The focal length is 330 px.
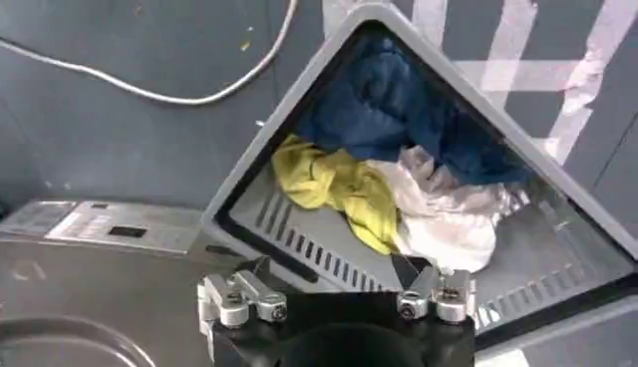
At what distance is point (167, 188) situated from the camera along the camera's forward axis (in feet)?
1.593

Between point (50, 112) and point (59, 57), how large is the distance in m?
0.085

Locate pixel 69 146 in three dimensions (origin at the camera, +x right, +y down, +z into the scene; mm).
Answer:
(-344, -53, 453)

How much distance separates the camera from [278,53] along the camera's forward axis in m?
0.358

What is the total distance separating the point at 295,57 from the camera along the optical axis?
1.175ft

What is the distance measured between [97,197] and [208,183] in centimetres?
19.1

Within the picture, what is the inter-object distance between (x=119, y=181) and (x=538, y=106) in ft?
1.895

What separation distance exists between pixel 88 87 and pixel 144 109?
2.68 inches

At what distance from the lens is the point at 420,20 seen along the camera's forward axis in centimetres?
35.1

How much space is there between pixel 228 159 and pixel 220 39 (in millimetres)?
155

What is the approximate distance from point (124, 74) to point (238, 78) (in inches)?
5.41

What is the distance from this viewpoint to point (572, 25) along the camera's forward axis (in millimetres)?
343

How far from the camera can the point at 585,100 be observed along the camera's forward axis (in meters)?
0.389

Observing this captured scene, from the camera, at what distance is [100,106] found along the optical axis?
16.19 inches

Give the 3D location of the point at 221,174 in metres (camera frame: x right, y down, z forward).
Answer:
(-0.134, -0.014, 0.463)

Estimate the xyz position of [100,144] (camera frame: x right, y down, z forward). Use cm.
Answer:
(-29.7, -5.5, 44.8)

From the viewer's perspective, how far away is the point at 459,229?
1.521 feet

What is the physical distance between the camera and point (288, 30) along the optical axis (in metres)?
0.342
